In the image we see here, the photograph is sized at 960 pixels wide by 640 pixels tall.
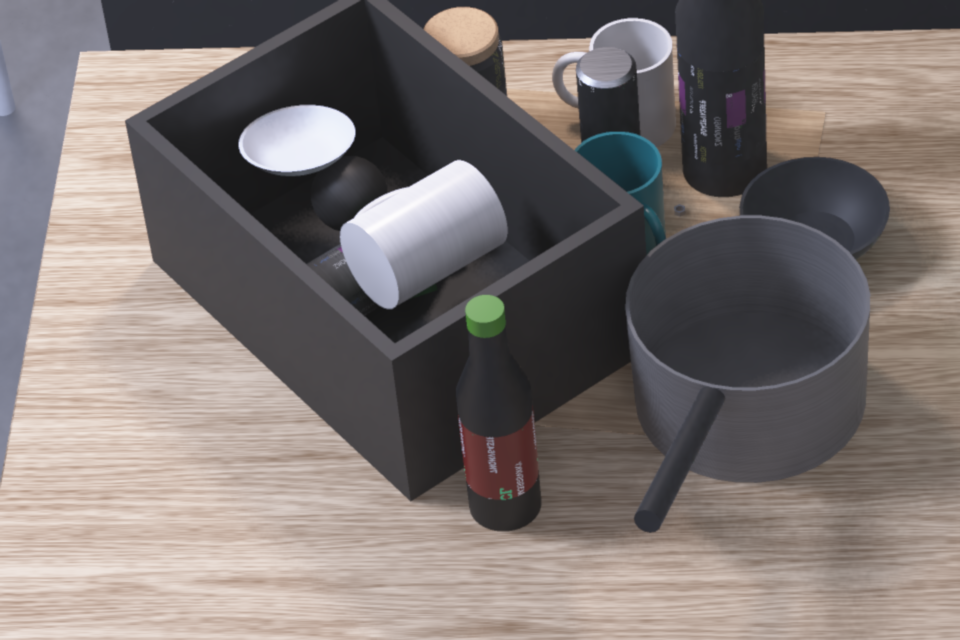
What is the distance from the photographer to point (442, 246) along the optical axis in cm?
286.8

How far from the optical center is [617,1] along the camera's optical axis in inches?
136.37

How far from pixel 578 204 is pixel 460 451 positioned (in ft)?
0.760

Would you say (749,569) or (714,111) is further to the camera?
(714,111)

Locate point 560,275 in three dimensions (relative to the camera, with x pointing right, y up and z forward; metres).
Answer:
(0.066, 0.036, 2.865)

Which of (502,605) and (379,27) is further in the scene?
(379,27)

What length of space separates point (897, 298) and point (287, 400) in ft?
1.743

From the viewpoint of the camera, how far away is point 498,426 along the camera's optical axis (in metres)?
2.785

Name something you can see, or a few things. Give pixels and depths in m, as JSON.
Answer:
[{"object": "bottle", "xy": [497, 425], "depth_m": 2.784}, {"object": "pot", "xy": [746, 335], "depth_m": 3.003}]

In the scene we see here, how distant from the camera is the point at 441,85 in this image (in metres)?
3.053

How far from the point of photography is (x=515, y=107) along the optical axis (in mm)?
2979

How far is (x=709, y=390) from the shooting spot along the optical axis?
281.0cm

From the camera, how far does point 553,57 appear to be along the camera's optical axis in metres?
3.276

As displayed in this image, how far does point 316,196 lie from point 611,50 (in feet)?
0.951

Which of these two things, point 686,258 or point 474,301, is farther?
point 686,258

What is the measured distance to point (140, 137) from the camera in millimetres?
2994

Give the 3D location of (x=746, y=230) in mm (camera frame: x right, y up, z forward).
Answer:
(224, 75, 2954)

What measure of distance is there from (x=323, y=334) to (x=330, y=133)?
0.259 metres
